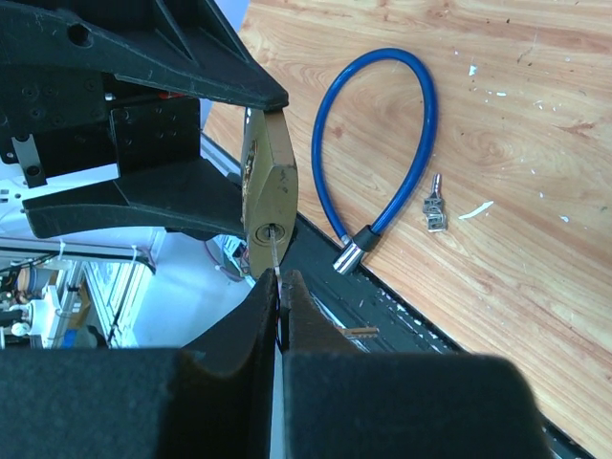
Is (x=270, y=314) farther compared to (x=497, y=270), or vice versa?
(x=497, y=270)

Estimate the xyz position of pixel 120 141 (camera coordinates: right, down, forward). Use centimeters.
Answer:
(-9.8, -4.7, 21.6)

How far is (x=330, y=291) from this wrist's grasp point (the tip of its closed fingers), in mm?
346

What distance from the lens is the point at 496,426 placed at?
31mm

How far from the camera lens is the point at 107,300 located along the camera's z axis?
1.052 metres

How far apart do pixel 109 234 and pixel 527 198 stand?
734 mm

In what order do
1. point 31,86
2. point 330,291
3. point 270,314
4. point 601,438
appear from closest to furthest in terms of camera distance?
1. point 270,314
2. point 31,86
3. point 601,438
4. point 330,291

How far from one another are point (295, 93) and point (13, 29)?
0.463 m

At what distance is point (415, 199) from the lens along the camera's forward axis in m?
0.419

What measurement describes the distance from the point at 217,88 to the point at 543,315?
300 millimetres

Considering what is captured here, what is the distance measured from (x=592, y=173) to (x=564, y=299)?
0.320 ft

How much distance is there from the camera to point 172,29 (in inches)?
6.77

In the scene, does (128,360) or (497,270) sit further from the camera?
(497,270)

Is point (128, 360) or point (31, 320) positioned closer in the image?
point (128, 360)

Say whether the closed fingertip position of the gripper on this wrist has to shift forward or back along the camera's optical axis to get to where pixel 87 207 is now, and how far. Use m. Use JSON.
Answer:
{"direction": "forward", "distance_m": 0.058}

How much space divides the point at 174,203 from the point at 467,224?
27.0cm

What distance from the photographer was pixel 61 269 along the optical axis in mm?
1264

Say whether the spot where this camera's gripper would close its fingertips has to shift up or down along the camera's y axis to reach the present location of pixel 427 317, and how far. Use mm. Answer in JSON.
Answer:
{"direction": "down", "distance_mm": 66}

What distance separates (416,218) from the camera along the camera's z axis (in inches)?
16.40

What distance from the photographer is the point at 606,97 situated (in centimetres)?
30.8

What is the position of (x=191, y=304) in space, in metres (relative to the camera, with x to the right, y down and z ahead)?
(-0.203, 0.133, 0.727)

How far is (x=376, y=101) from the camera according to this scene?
473mm

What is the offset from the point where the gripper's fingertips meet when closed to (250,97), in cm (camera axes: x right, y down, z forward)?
(-1.4, -7.0, 1.0)

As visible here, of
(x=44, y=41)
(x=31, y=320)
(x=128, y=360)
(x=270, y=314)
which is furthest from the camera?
(x=31, y=320)

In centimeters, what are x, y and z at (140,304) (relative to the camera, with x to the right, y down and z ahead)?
(-36.5, 16.5, 89.7)

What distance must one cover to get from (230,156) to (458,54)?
0.406 meters

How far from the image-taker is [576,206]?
31.4 centimetres
